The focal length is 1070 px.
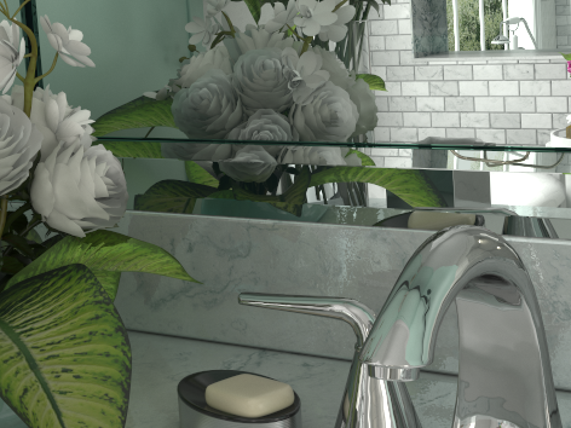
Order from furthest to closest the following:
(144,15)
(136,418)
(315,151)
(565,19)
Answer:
(144,15)
(315,151)
(136,418)
(565,19)

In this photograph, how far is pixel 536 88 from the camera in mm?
903

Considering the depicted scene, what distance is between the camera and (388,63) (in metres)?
0.97

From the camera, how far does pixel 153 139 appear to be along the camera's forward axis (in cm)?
113

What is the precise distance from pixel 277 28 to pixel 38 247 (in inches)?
11.9

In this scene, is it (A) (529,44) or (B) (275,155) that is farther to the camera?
(B) (275,155)

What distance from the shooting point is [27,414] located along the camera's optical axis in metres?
0.77

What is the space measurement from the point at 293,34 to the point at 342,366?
320 millimetres

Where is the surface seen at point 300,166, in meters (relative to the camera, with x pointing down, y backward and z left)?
(-0.05, -1.03, -0.01)

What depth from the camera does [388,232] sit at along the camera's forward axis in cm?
99

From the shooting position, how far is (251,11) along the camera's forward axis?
104 cm

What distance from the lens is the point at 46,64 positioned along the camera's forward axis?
1191 millimetres

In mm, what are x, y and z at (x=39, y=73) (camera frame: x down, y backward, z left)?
(-158, -1200, 275)

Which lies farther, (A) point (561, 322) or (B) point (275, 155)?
(B) point (275, 155)

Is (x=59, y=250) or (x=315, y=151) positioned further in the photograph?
(x=315, y=151)

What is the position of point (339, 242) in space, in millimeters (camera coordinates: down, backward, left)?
(26, -1023, -51)

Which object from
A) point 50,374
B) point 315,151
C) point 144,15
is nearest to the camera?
point 50,374

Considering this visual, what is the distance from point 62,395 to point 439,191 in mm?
368

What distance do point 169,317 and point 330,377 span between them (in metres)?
0.22

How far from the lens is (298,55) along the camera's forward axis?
1.02 meters

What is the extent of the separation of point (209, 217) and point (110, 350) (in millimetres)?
305

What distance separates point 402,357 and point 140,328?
24.8 inches

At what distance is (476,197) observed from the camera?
0.94 m
